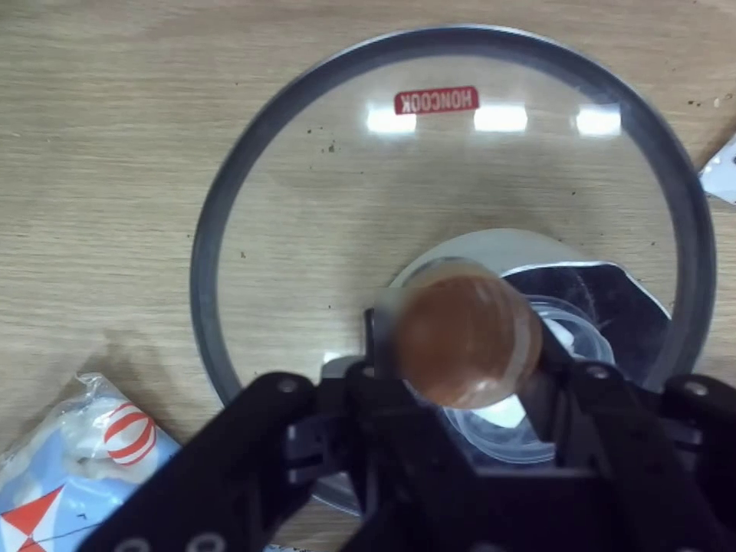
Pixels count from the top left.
Q1. Depth-wise, pixel x=633, y=409 or pixel x=696, y=83: which comes first? Return JSON.
A1. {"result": "pixel x=633, y=409"}

Q2. What depth does the camera see pixel x=254, y=419 at in inches? Return JSON.
A2. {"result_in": 4.2}

Q3. Pixel x=431, y=366 or pixel x=284, y=222: which one is nearer the camera? Return JSON.
A3. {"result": "pixel x=431, y=366"}

